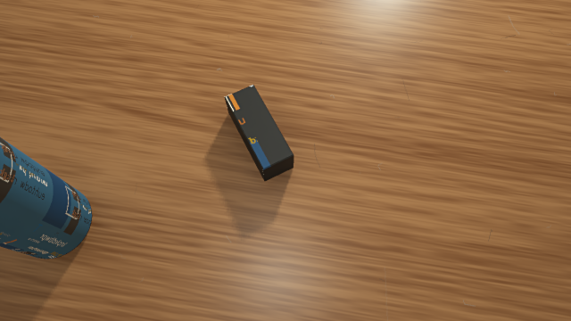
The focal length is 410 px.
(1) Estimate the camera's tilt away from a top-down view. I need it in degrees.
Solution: 23
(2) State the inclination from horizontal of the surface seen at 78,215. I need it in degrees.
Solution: 90
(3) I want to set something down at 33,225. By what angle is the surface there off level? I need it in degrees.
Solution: 90
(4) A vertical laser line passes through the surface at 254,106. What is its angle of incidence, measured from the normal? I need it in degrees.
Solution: 0
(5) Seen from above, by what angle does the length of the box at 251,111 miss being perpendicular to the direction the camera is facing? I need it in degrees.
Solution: 63
